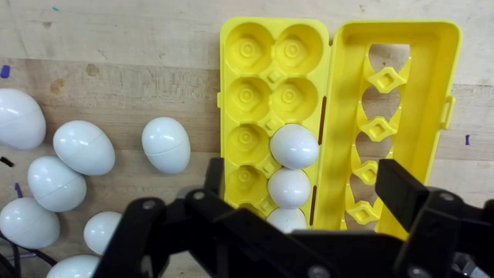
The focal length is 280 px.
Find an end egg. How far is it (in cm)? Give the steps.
Pixel: (295, 146)
Edges: (277, 130), (311, 164)
Size in the image = √((311 - 277)² + (164 - 130)²) = 48 px
Actual size ≈ 4.8 cm
Distance = focal length · actual size / size in the image = 280 · 4.8 / 48 = 28.0 cm
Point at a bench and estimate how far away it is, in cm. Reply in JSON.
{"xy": [154, 88], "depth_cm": 29.7}
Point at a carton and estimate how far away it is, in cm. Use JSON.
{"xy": [247, 57], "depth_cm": 29.1}
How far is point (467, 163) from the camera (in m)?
0.358
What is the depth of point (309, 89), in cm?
29.4
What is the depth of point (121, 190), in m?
0.331
